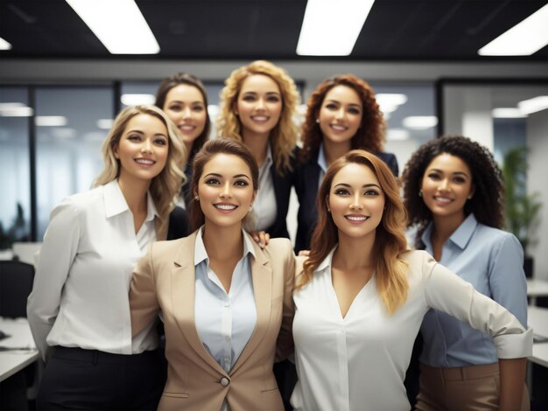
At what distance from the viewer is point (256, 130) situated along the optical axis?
2537 millimetres

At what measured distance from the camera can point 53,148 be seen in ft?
22.2

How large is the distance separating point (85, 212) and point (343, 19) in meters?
3.56

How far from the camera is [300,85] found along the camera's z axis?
6414mm

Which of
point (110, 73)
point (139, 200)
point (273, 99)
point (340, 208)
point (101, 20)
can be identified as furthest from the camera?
point (110, 73)

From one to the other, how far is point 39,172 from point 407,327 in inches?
245

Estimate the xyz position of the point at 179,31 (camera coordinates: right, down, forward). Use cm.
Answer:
(-108, -198, 538)

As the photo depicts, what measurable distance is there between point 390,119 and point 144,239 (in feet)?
18.8

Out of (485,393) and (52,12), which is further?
(52,12)

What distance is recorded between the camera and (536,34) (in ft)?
17.6

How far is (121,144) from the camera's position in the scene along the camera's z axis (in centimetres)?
210

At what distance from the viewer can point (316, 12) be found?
4.52 metres

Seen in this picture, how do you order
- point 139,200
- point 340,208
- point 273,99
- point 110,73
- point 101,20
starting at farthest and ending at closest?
1. point 110,73
2. point 101,20
3. point 273,99
4. point 139,200
5. point 340,208

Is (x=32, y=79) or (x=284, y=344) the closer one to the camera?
(x=284, y=344)

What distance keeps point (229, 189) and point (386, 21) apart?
3.99m

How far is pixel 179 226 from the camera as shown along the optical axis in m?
2.33

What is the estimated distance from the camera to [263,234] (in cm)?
203

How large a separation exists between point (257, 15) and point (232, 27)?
1.45 feet

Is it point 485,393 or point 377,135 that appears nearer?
point 485,393

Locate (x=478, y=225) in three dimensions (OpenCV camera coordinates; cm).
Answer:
(95, 9, 220)

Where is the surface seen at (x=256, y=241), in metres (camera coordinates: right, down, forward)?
(-0.08, 0.16, 2.03)

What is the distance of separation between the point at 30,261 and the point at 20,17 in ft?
8.75

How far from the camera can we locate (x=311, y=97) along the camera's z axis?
2707 mm
